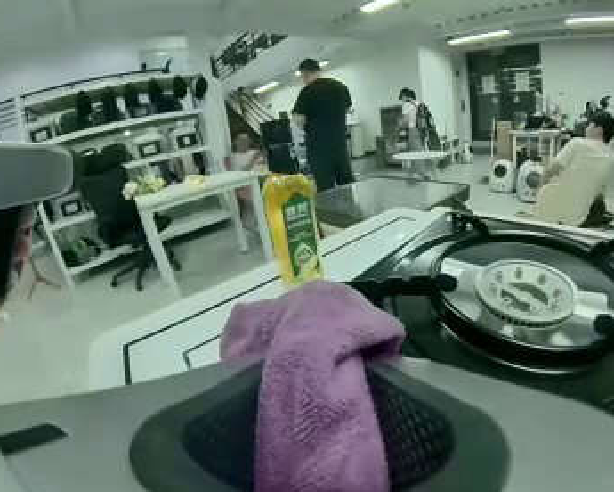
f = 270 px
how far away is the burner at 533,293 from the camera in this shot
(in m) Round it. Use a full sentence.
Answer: The depth of the burner at 533,293 is 0.15 m.
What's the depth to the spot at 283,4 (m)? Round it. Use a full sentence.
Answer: In camera coordinates, the spot at 283,4 has a depth of 3.04 m.
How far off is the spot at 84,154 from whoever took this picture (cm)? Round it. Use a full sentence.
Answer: The depth of the spot at 84,154 is 224 cm.
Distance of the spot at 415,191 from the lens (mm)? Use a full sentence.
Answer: The camera is separated from the spot at 415,191 by 1190 mm.
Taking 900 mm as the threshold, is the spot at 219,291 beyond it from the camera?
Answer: no
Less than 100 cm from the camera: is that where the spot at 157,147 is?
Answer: no
